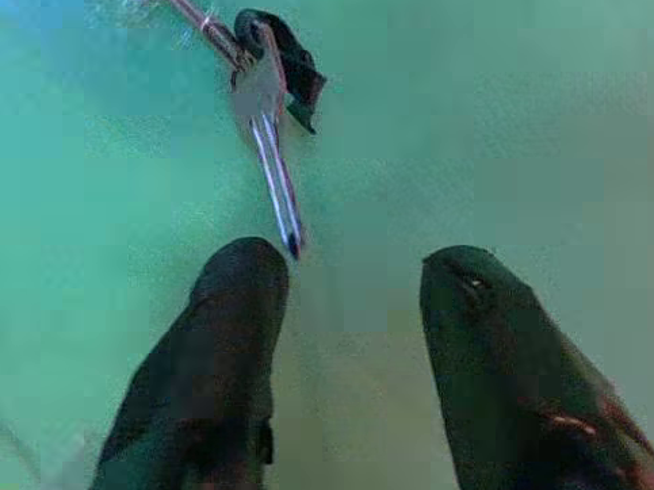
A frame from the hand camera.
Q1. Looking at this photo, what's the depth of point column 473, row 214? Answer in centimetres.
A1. Roughly 13.9 centimetres.

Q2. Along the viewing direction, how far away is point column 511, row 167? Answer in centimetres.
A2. Roughly 13.8 centimetres.

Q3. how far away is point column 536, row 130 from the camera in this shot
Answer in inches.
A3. Roughly 5.4 inches.

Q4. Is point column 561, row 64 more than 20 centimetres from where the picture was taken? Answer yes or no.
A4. No.

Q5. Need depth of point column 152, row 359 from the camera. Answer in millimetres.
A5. Roughly 70 millimetres.

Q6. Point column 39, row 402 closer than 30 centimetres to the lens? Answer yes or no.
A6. Yes.

